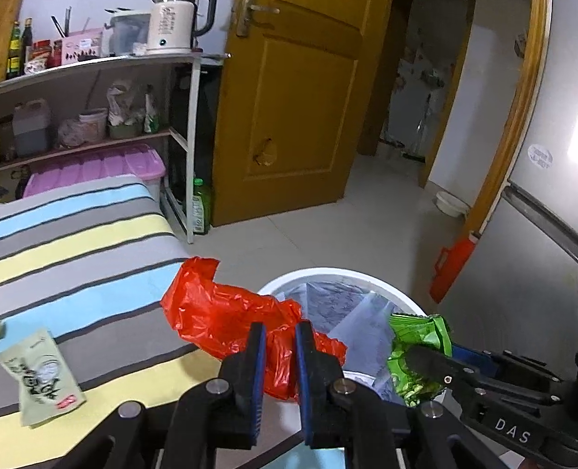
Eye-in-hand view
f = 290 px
(1) Estimate the camera's range to the surface at (508, 391).
Solution: 9.7 cm
(2) Estimate the camera's range to the surface at (374, 430).
Solution: 5.4 cm
(3) Estimate the camera's range to the surface at (423, 150).
Solution: 323.2 cm
(4) Estimate the camera's range to the surface at (397, 101).
Solution: 277.6 cm
(5) Estimate the camera's range to the surface at (197, 182).
Solution: 106.5 cm
